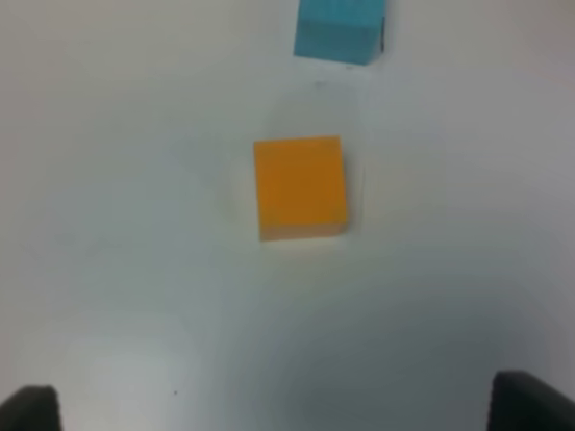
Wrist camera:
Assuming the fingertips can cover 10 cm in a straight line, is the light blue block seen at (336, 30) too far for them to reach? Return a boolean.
true
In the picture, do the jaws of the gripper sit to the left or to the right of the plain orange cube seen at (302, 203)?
left
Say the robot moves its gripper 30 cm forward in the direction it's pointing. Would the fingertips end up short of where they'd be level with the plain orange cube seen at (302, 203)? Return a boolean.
false
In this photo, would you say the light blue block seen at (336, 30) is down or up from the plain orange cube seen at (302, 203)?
up
